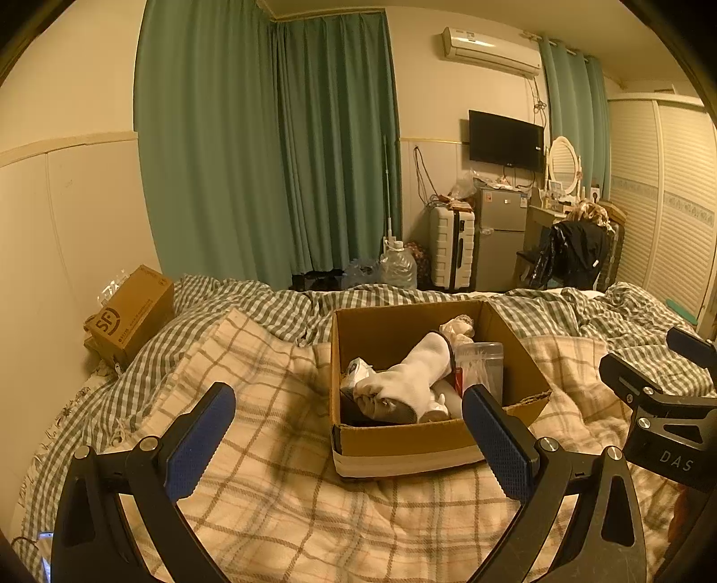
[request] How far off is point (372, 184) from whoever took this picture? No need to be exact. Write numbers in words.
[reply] Two hundred twelve centimetres
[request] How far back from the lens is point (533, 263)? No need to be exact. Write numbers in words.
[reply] One hundred thirty-eight centimetres
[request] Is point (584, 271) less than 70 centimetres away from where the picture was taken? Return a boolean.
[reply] False
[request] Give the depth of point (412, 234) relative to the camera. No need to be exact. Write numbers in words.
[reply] Two hundred twenty-four centimetres
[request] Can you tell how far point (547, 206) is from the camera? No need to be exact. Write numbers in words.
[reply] One hundred seventy-two centimetres
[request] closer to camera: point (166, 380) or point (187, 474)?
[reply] Point (187, 474)
